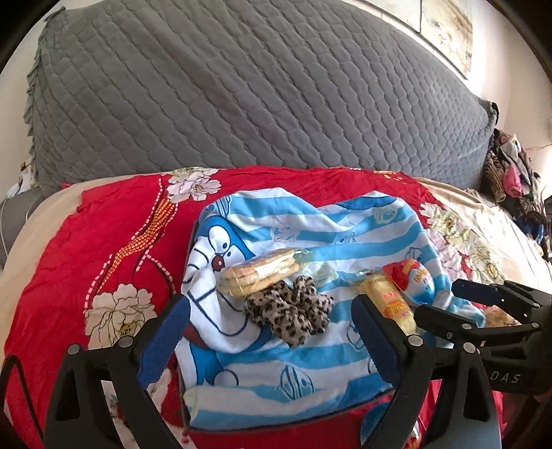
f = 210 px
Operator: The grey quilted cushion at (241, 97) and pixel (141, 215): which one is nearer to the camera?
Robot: Pixel (141, 215)
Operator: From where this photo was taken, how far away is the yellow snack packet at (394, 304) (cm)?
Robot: ~17.9 cm
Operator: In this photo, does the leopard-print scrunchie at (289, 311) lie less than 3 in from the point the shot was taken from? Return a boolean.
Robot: False
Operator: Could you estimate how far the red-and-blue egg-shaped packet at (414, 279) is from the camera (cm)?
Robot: ~18.8 cm
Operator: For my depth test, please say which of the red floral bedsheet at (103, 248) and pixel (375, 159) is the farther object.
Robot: Pixel (375, 159)
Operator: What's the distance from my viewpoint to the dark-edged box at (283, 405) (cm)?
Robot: ~9.9 cm
